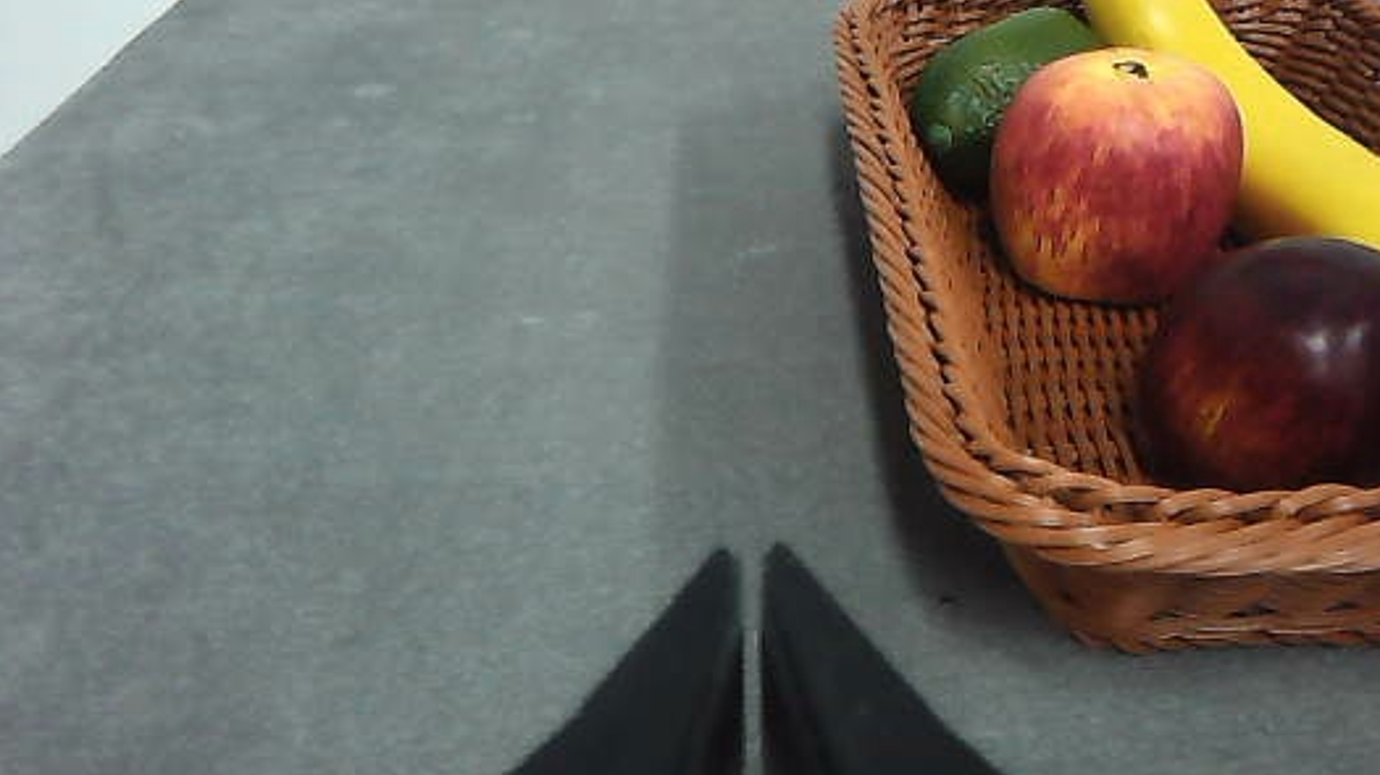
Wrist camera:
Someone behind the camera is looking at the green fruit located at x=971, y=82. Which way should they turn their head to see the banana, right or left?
right
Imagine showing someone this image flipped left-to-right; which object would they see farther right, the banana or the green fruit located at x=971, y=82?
the green fruit
